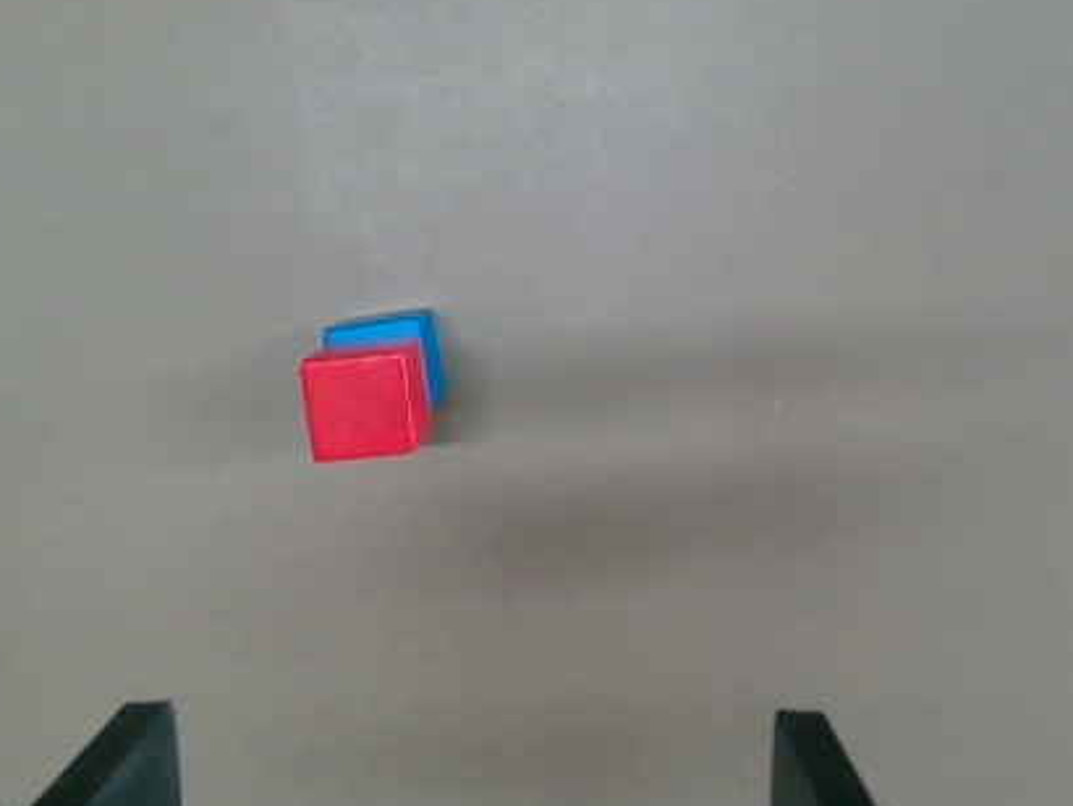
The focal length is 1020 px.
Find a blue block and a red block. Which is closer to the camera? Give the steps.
Blue block: pixel (406, 325), depth ≈ 51.3 cm
Red block: pixel (367, 391), depth ≈ 46.3 cm
Comparison: 46.3 < 51.3
Closer to the camera: red block
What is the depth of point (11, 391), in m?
0.567
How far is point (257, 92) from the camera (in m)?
0.538
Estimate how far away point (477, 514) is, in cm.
57.1
